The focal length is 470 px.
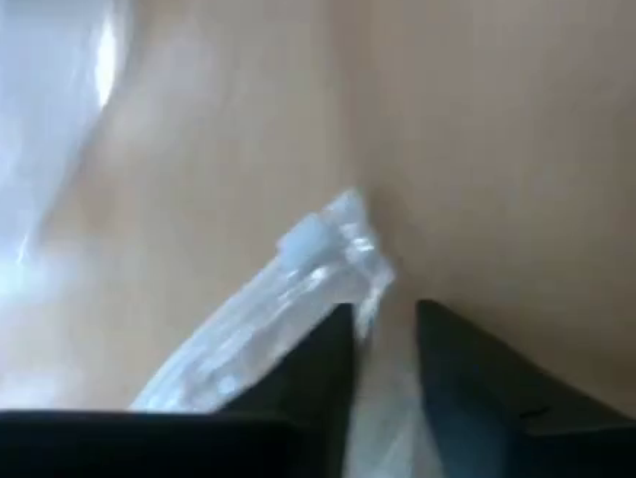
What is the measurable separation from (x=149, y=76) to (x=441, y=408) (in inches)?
5.43

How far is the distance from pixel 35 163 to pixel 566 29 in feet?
0.704

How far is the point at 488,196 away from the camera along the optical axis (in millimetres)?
101

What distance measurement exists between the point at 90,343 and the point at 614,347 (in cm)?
20.1

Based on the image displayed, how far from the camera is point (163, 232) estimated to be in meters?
0.166

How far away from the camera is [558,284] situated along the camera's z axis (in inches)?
3.78

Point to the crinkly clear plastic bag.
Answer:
(303, 274)

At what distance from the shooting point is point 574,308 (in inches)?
3.73

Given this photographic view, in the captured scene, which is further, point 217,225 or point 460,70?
point 217,225

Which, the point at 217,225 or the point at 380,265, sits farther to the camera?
the point at 217,225

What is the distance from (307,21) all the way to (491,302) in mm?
83

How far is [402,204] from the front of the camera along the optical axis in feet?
0.368

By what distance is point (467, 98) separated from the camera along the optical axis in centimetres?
10.1

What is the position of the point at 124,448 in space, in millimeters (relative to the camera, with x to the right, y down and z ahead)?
(-14, 16, 35)

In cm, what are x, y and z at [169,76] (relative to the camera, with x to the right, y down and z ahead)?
(-4.8, -5.2, 15.4)

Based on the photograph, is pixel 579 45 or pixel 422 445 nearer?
pixel 579 45

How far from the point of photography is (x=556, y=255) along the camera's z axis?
0.095 meters

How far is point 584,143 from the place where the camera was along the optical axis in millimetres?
89
